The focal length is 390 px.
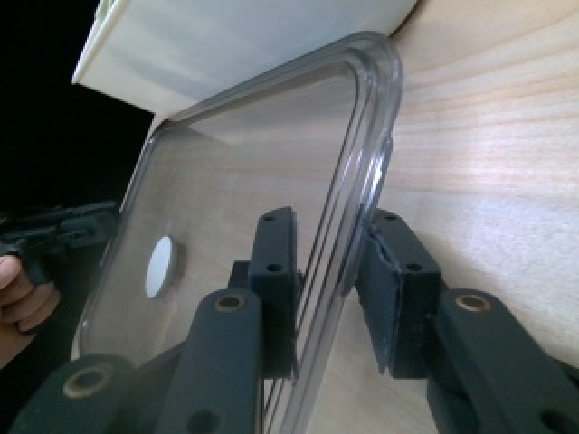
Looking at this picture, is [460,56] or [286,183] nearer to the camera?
[460,56]

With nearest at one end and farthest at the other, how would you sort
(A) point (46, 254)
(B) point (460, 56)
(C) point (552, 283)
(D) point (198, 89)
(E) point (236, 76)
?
1. (C) point (552, 283)
2. (B) point (460, 56)
3. (E) point (236, 76)
4. (D) point (198, 89)
5. (A) point (46, 254)

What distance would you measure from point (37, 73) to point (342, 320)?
1018mm

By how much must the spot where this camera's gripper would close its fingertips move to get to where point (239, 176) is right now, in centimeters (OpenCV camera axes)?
(-3.5, -2.7, 8.7)

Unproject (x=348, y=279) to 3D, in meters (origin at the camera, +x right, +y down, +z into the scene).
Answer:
(0.014, 0.015, 0.094)

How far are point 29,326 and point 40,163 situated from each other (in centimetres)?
71.3

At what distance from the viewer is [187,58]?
0.614ft

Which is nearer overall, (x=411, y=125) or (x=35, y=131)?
(x=411, y=125)

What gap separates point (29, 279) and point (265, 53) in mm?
272

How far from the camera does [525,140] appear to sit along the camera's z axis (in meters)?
0.086

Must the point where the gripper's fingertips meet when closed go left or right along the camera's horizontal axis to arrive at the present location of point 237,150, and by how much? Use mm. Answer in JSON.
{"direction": "left", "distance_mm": 37}

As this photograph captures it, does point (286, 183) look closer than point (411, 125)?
No

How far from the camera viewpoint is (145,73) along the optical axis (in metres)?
0.227

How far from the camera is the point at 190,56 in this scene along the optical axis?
184 millimetres

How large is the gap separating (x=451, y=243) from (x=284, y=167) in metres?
0.089

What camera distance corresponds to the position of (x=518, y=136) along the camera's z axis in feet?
0.288

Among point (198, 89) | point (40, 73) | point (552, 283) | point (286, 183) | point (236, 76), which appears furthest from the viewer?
point (40, 73)

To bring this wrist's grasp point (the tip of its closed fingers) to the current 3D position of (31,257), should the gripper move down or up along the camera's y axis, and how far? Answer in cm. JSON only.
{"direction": "down", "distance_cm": 2.6}

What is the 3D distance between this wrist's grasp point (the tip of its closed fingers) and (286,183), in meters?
0.054

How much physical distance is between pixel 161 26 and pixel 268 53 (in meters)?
0.045

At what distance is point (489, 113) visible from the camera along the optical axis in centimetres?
9.5

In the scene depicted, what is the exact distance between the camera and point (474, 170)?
3.70 inches

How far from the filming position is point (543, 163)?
82mm

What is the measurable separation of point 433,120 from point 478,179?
0.025 metres

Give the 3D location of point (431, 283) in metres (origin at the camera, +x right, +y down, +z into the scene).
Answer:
(0.025, 0.012, 0.070)

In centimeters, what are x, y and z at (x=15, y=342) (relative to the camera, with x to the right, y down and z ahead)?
(-22.8, 10.4, 32.6)

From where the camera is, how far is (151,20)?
15.6cm
